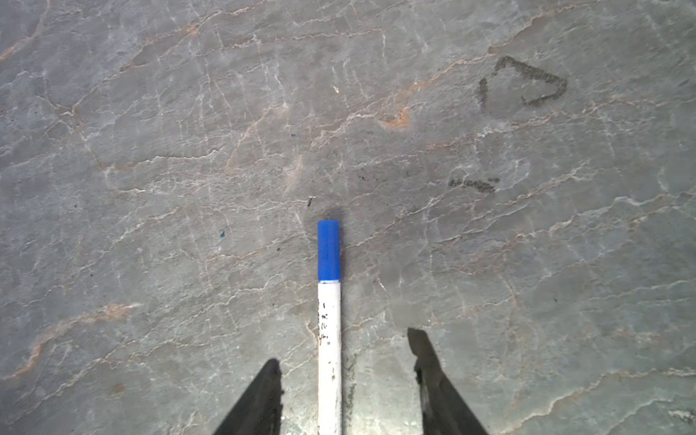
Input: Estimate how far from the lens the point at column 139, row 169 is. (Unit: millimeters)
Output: It's about 223 millimeters away.
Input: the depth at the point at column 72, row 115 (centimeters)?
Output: Depth: 24.4 centimeters.
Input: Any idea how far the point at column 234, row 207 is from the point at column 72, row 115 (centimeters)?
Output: approx 17.5 centimeters
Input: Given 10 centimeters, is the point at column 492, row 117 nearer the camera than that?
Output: no
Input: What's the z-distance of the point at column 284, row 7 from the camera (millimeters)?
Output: 211 millimeters, roughly.
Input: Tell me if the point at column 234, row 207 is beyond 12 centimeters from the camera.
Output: yes
